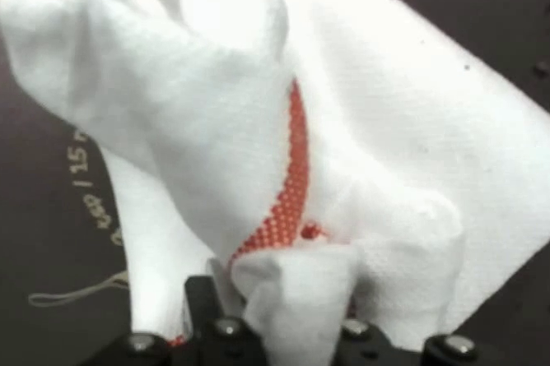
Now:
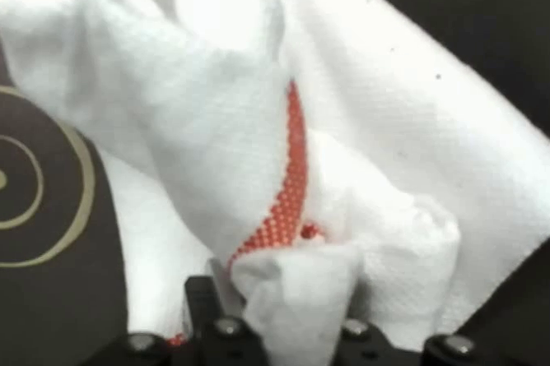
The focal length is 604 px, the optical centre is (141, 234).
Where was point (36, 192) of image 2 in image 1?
hidden
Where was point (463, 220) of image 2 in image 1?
moved
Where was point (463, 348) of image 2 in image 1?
on the gripper
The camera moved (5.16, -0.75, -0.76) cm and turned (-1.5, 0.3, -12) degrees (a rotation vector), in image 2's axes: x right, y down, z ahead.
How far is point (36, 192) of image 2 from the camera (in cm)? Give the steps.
Match in image 1: hidden, so can't triangulate
Estimated depth ≈ 18.3 cm
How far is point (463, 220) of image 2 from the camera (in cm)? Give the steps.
Match in image 1: it moved, so can't triangulate
Estimated depth ≈ 14.0 cm
